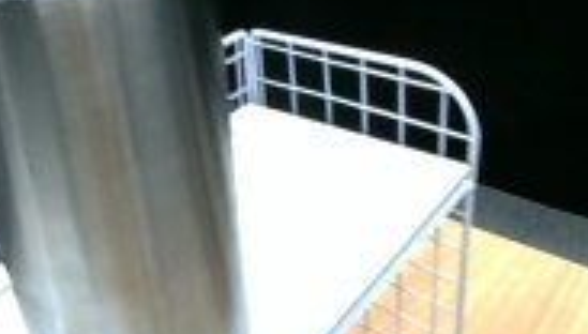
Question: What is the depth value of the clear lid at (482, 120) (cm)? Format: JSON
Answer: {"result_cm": null}

Question: Find the distance between pixel (104, 152) and the camera. [cm] Format: JSON
Answer: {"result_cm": 20.1}

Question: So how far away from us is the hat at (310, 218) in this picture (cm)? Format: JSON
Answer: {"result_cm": null}

Question: Is the camera more than 40 cm away from pixel (40, 264)? Format: JSON
Answer: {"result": false}

